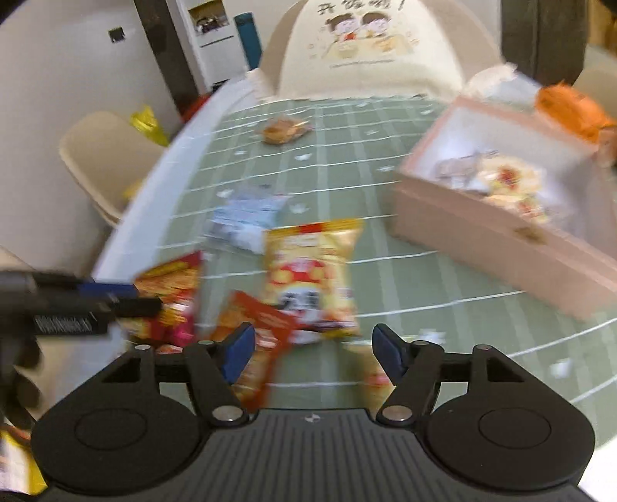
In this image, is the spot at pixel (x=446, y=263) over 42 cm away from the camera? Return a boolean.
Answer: false
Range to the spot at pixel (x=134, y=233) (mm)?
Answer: 335 mm
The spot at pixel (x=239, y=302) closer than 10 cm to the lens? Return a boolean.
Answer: false
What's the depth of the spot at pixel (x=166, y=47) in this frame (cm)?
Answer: 237 cm
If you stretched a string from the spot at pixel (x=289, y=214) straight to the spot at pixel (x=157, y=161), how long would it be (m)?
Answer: 1.10 m
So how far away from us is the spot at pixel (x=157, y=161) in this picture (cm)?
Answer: 108 cm
